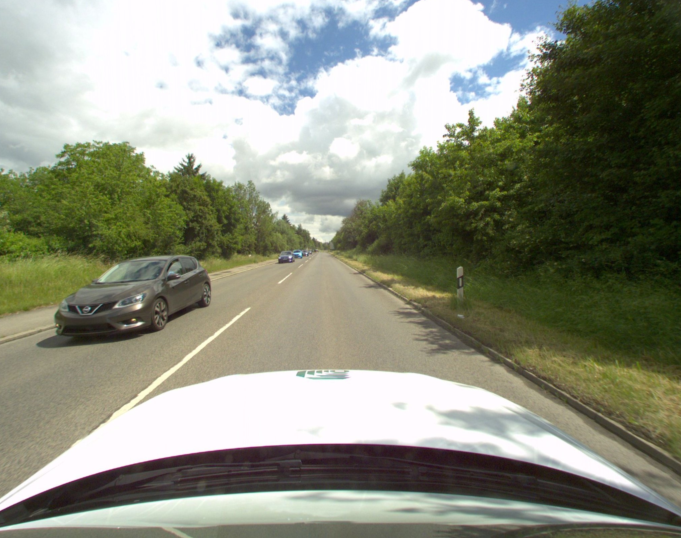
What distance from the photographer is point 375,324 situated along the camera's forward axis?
6.69m

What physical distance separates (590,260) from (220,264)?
26.2 meters

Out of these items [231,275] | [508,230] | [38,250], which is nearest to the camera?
[508,230]

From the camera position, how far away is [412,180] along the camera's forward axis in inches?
883

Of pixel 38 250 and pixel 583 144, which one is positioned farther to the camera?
pixel 38 250

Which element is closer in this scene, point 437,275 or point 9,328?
point 9,328

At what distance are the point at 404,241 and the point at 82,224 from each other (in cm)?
2156

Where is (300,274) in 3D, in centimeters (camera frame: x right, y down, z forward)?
(-245, 31, 1924)

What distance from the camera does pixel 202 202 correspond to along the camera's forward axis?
31.0 metres

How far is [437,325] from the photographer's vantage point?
659cm

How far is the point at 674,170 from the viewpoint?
6.36 m

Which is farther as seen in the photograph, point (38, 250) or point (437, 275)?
point (38, 250)

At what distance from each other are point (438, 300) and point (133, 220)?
65.3ft

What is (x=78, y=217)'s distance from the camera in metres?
17.5

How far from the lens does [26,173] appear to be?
128 feet

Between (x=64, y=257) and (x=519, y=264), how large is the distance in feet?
72.8

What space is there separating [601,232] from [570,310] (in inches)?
152

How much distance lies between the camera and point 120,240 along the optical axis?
1818cm

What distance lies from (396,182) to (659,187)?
4446cm

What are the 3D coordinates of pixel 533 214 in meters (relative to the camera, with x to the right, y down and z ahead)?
(6.18, -1.78, 10.92)

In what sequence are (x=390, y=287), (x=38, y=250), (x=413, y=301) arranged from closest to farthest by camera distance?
(x=413, y=301)
(x=390, y=287)
(x=38, y=250)

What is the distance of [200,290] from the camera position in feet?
28.2

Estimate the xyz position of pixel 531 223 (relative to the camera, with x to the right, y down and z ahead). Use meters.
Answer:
(5.88, -1.43, 10.48)
